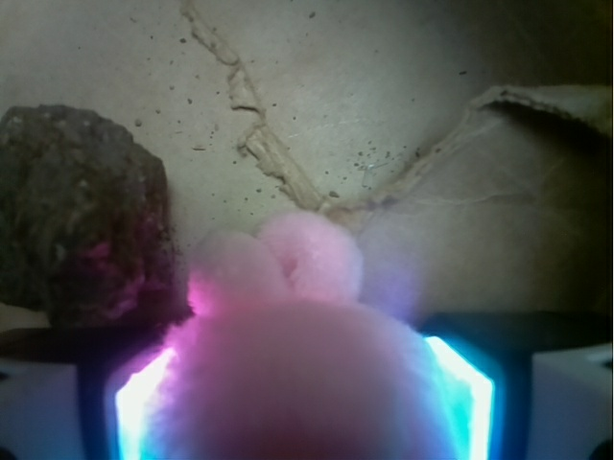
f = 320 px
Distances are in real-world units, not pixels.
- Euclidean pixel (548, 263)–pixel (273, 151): 6.4 centimeters
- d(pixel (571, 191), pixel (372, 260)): 4.7 centimeters
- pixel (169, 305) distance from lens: 5.8 centimeters
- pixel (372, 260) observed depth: 6.7 centimeters
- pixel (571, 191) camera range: 6.5 centimeters
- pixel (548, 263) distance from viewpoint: 6.6 centimeters
